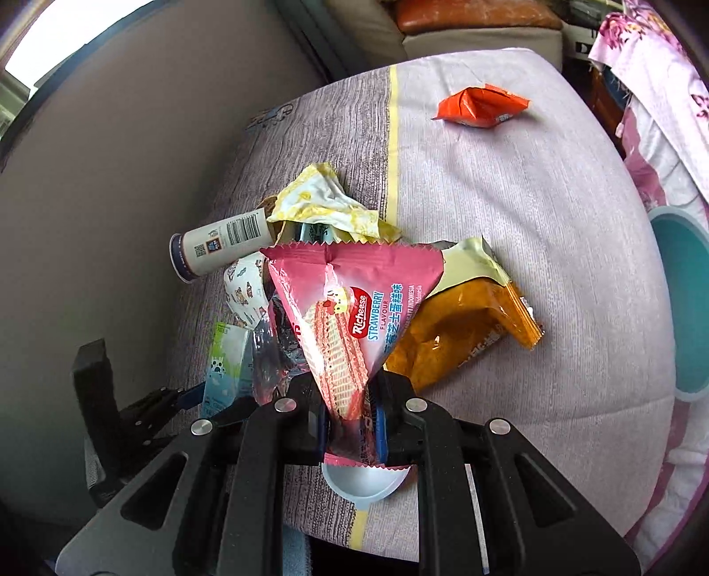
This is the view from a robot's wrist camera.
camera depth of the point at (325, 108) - 0.343 m.
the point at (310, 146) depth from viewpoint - 0.328 m.
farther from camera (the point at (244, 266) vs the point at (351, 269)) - The point at (244, 266).
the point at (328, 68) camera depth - 0.811 m.
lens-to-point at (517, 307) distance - 0.135 m.
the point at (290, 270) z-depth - 0.093 m.
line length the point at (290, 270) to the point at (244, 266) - 0.166 m.
